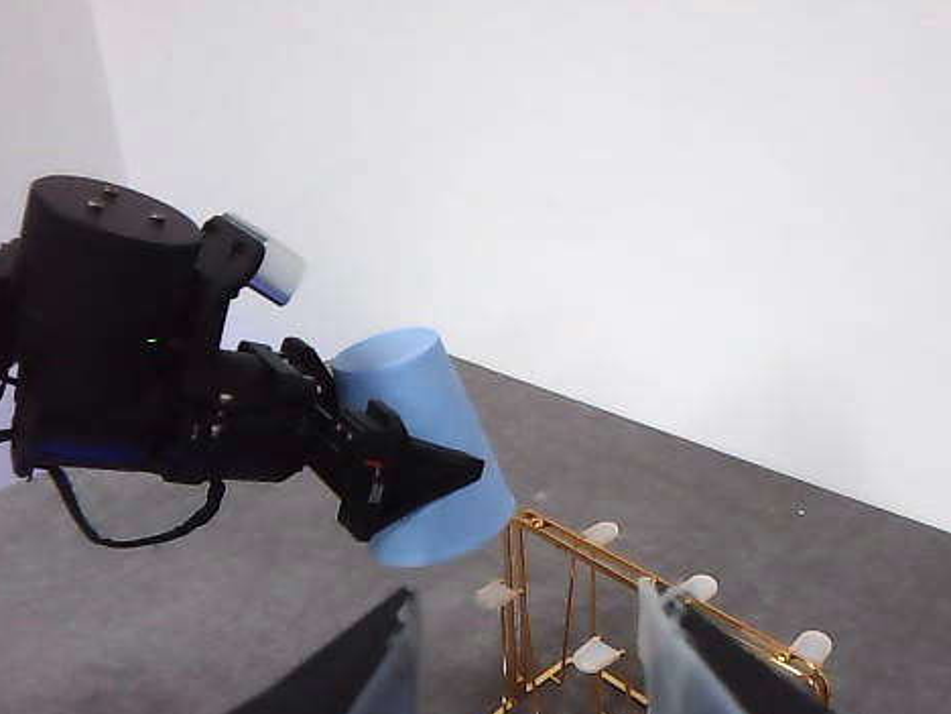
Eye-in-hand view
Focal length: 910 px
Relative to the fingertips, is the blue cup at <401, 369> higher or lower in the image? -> Higher
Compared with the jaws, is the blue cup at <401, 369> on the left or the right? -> Left
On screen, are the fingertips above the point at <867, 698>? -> Yes
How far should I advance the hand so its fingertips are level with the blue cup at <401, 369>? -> 302 millimeters
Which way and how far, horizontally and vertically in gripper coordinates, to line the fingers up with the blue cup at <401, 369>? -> Left: 68 millimeters / down: 57 millimeters
